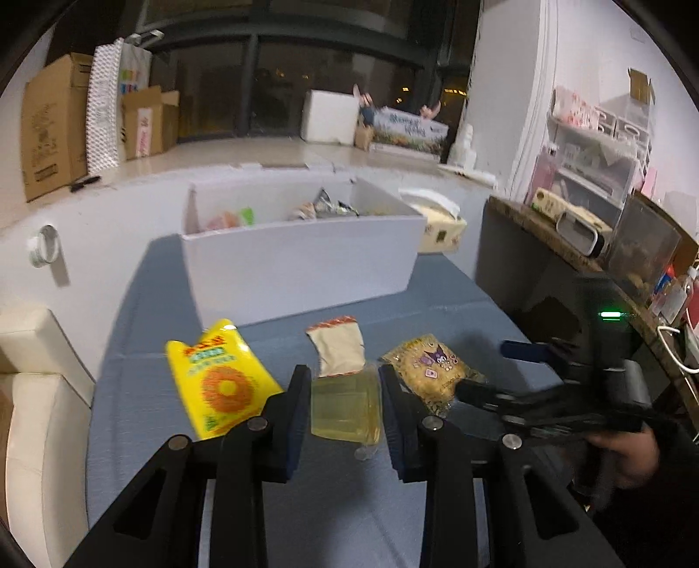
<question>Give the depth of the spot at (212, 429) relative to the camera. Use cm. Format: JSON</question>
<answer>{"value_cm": 18.6}</answer>
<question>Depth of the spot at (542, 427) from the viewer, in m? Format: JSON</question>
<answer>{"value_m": 0.128}</answer>
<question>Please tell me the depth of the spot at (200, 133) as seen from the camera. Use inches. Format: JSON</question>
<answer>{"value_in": 29.0}</answer>
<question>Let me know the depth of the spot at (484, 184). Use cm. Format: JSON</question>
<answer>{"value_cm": 69.1}</answer>
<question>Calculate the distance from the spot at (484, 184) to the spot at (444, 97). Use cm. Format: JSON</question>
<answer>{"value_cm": 51.6}</answer>
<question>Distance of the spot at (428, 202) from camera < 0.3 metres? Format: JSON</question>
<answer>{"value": false}</answer>
